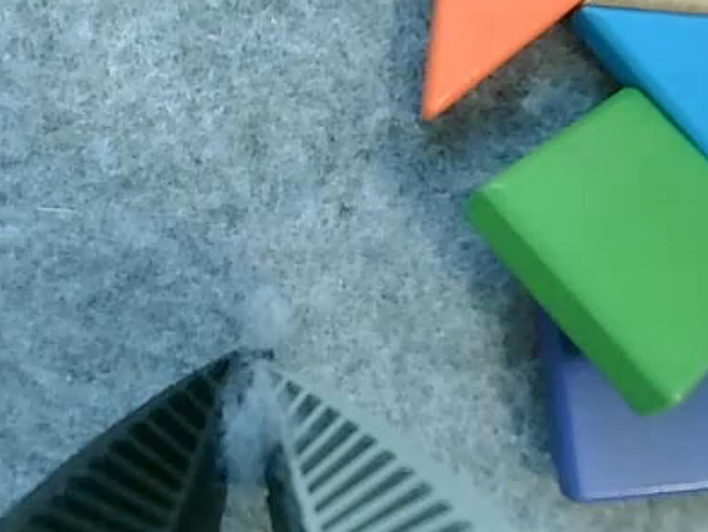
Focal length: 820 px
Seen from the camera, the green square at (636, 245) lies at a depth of 11.4 centimetres.
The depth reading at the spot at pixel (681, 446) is 12.0 centimetres.
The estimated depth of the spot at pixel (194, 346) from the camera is 13.1 centimetres.
